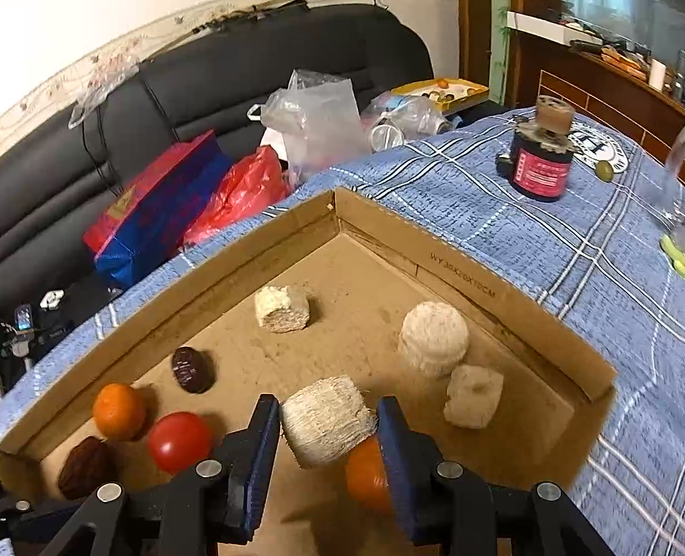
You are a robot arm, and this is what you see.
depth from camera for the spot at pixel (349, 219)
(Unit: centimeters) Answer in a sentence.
Looking through the camera, the spot at pixel (349, 219) is about 22.3 centimeters away.
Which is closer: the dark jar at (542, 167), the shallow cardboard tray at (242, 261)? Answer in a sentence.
Of the shallow cardboard tray at (242, 261) and the dark jar at (542, 167), the one nearer the lens is the shallow cardboard tray.
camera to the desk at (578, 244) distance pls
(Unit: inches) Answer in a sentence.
The estimated depth of the desk at (578, 244) from the camera is 8.6 inches.
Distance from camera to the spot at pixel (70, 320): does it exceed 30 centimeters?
Yep.
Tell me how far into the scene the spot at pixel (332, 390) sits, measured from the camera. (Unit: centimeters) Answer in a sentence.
The spot at pixel (332, 390) sits 11.4 centimeters from the camera.
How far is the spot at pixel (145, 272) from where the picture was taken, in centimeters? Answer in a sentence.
From the lens, the spot at pixel (145, 272) is about 55.0 centimeters away.
